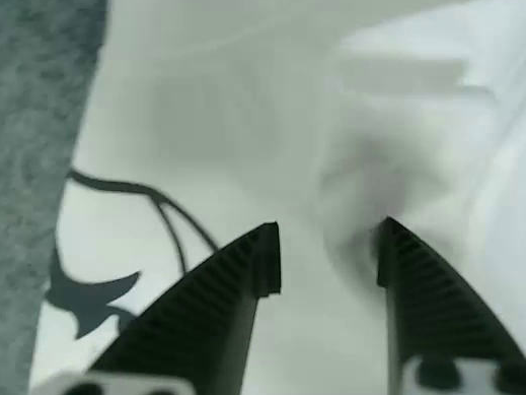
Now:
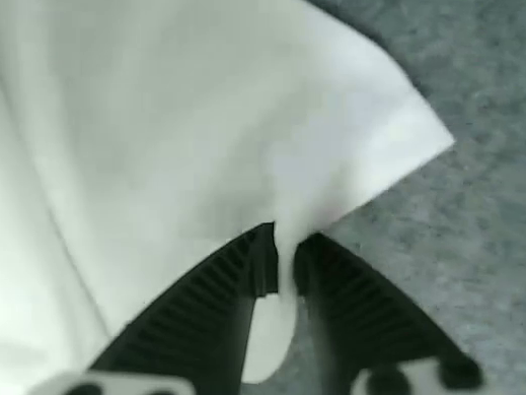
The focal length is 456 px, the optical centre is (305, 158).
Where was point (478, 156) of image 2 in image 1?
out of view
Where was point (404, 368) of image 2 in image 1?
on the gripper
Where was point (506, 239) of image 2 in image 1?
out of view
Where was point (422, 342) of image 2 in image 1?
on the gripper
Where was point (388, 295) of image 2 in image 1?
on the gripper
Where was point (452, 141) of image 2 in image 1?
out of view
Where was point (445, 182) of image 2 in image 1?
out of view
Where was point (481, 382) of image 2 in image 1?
on the gripper
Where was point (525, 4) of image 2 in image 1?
out of view
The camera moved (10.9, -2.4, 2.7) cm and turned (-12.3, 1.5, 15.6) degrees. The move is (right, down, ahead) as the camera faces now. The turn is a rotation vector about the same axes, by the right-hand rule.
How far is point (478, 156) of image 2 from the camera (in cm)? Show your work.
Match in image 1: out of view, so can't triangulate
Depth by eye ≈ 12.2 cm
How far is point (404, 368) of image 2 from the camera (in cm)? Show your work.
Match in image 1: it moves with the camera, so can't triangulate
Depth by eye ≈ 9.5 cm
